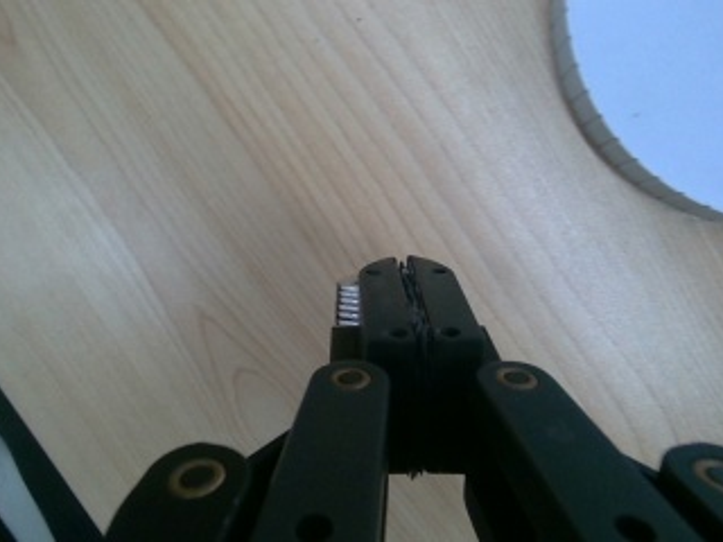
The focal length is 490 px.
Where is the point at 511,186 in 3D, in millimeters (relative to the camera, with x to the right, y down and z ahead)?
(59, -33, 193)

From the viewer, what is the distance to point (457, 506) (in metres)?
0.205

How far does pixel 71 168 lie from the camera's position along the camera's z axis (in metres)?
0.210

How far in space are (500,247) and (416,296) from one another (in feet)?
0.338

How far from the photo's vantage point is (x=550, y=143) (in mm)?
190

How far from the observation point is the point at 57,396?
21.9 centimetres

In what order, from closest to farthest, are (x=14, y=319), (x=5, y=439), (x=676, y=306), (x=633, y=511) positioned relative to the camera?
(x=633, y=511), (x=676, y=306), (x=14, y=319), (x=5, y=439)

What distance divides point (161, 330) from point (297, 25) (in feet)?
0.457

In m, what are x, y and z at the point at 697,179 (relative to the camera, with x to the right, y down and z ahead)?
(0.120, -0.033, 0.174)

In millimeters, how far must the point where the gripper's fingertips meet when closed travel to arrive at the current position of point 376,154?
100

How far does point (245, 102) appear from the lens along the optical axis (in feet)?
0.658

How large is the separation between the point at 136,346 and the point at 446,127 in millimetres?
160

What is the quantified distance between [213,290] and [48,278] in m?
0.076

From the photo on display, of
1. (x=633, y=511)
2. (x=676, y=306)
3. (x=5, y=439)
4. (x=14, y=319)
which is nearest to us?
(x=633, y=511)

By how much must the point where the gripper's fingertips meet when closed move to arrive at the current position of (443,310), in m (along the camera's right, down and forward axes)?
(0.006, 0.001, -0.022)

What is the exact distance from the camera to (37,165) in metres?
0.212

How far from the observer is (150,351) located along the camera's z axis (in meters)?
0.213

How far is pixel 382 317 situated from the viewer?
0.088 m

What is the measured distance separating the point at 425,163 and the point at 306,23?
7.4cm

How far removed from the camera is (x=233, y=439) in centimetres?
21.2

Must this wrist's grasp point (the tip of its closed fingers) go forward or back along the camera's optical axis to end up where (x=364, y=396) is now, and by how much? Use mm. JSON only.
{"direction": "back", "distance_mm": 45}

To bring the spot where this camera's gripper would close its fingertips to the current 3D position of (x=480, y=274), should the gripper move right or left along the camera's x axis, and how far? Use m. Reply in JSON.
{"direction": "right", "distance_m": 0.039}

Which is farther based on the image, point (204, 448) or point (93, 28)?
point (93, 28)

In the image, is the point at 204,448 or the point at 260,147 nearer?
the point at 204,448

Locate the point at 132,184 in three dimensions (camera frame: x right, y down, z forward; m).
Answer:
(-0.098, -0.037, 0.208)

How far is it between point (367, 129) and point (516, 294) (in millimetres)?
89
